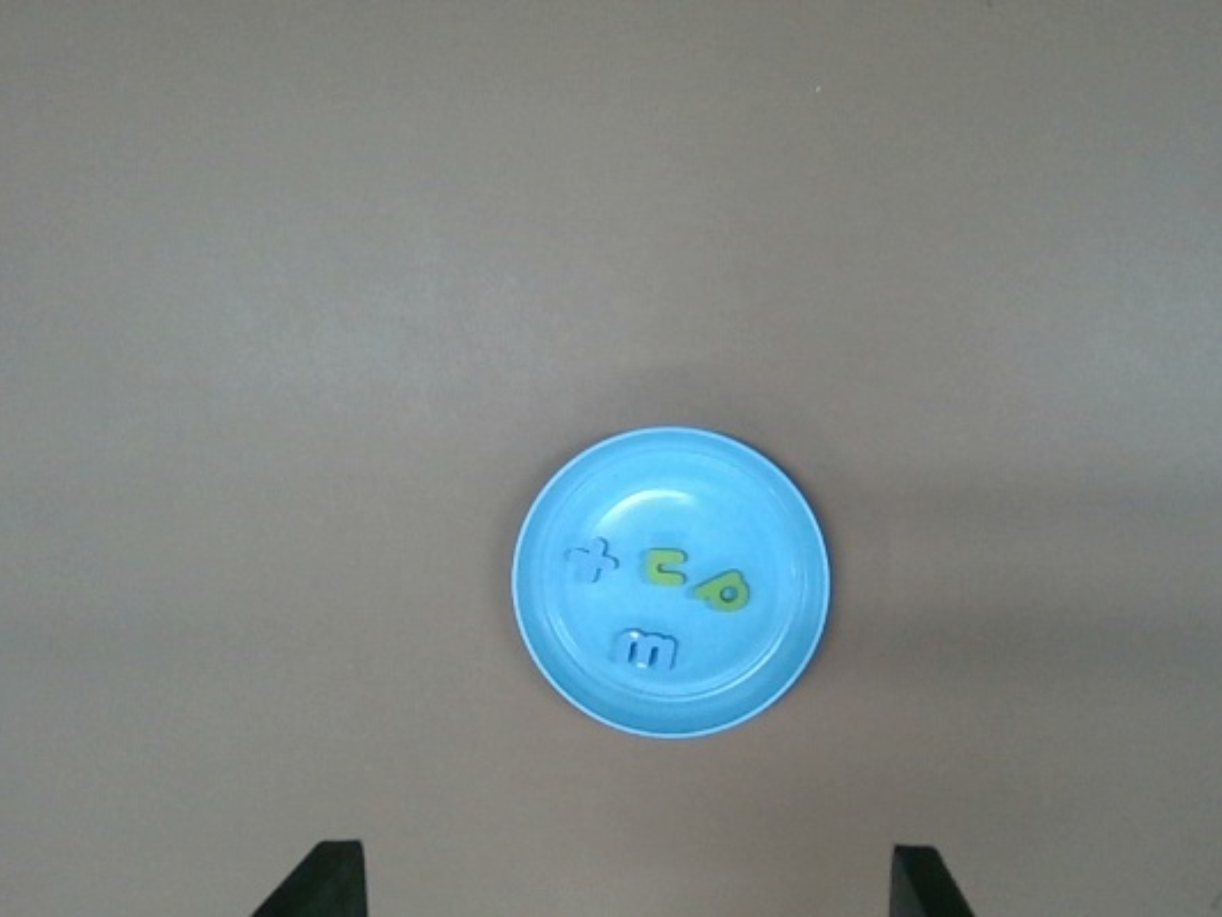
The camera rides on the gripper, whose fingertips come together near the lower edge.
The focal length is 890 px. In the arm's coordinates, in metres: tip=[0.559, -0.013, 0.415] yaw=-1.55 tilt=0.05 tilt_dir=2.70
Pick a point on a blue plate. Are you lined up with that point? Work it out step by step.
Blue plate: pixel (668, 560)
Going straight down, the gripper lands at: (683, 569)
Offset right in the picture ≈ -0.009 m
Offset up in the picture ≈ 0.006 m
Picture right, in the arm's axes = (cos(yaw), sin(yaw)) = (cos(-1.55), sin(-1.55)) = (0.021, -1.000)
Picture up, in the arm's axes = (-sin(yaw), cos(yaw)) = (1.000, 0.021)
Move = offset right × picture right + offset up × picture up = -0.009 × (0.021, -1.000) + 0.006 × (1.000, 0.021) = (0.006, 0.009) m
Goal = tip + move = (0.559, -0.013) + (0.006, 0.009) = (0.565, -0.004) m
Length of the move = √(0.006² + 0.009²) = 0.011 m
Lined up (within 0.02 m)? 0.011 < 0.02, so yes
